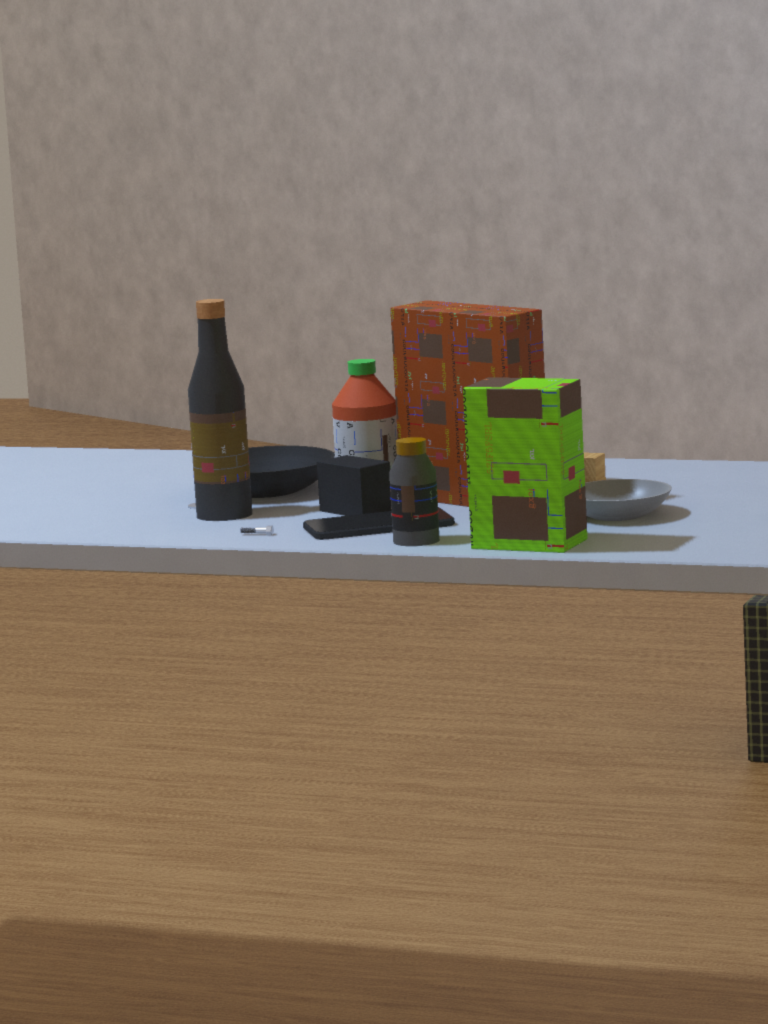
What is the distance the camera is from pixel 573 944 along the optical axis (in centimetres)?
414.5

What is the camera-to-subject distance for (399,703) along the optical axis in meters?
5.368

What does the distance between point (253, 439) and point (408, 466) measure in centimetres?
467.3

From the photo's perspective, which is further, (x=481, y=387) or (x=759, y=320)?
(x=759, y=320)

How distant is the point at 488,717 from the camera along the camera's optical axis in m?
5.250

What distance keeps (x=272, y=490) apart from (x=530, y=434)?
44.0cm

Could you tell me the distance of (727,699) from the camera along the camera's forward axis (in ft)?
17.308

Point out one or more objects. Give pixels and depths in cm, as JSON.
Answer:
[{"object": "phone", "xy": [360, 525], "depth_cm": 331.2}, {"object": "bottle", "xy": [218, 423], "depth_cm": 339.4}]

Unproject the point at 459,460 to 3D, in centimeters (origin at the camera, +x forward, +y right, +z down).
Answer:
(341.0, 8.0, -5.4)

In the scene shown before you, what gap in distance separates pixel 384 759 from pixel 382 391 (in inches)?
65.06

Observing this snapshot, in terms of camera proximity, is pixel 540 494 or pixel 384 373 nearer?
pixel 540 494

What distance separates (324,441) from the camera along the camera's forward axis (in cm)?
768.1

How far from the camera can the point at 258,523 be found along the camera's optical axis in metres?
3.392

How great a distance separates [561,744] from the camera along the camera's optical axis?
5068 millimetres

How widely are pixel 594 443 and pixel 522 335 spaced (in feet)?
12.006

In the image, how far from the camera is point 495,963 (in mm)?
4092

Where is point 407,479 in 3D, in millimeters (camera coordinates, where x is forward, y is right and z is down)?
(3223, 23, -32)

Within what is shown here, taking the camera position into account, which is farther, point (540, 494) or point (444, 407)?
point (444, 407)
